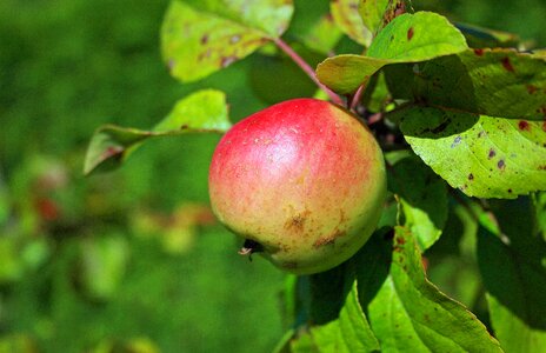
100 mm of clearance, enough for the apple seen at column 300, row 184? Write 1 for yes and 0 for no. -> 1
